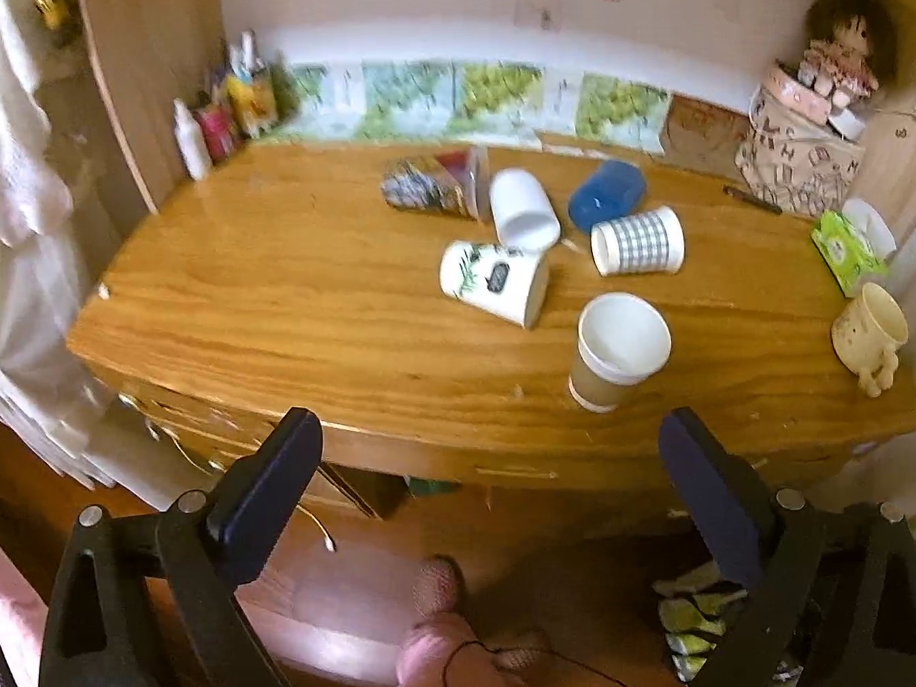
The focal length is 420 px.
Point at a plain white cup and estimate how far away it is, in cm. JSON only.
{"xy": [523, 210], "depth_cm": 42.0}
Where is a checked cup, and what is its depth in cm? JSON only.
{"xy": [637, 241], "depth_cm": 40.3}
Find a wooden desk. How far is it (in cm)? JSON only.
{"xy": [281, 301], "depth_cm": 39.5}
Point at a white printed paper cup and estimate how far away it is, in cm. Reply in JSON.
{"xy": [493, 281], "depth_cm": 35.5}
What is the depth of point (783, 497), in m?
0.064
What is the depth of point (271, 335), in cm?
36.7
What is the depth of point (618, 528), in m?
0.857
